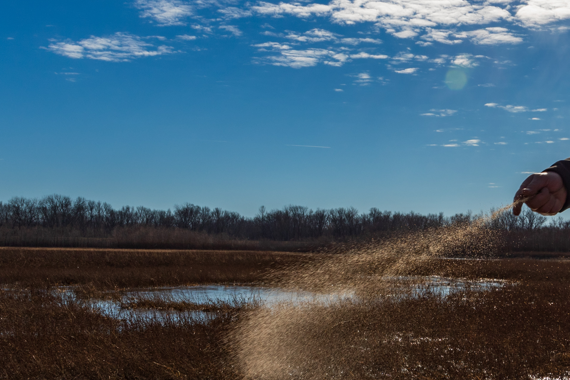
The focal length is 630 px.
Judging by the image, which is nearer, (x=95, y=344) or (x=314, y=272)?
(x=95, y=344)

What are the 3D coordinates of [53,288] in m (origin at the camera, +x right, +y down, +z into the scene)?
(-7.87, 3.48, 22.99)

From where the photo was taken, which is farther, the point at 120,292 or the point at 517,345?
the point at 120,292

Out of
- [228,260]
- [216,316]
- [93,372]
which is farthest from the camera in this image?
[228,260]

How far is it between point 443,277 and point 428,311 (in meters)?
17.2

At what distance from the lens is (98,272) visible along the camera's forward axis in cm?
3011

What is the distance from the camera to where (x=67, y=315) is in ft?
46.1

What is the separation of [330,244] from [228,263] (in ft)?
128

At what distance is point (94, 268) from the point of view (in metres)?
33.5

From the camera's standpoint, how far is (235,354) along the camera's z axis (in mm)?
9643

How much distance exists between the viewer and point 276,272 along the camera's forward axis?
31.6 meters

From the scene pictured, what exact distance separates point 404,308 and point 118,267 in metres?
23.3

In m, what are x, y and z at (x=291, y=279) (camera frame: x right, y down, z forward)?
(0.31, 3.85, 27.04)

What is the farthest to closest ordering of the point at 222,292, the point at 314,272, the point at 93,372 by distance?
the point at 314,272, the point at 222,292, the point at 93,372

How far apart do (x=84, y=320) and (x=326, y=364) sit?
264 inches

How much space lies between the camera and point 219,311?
1505cm

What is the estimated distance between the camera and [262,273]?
31.0m

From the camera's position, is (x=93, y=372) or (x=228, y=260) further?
(x=228, y=260)

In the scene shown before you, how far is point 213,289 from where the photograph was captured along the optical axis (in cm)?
2424

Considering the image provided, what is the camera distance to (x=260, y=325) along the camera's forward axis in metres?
12.9

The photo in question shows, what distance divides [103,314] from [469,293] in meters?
11.0

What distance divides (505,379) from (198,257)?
41231 millimetres

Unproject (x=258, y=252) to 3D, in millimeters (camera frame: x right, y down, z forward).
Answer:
(-2502, 6163, 62169)
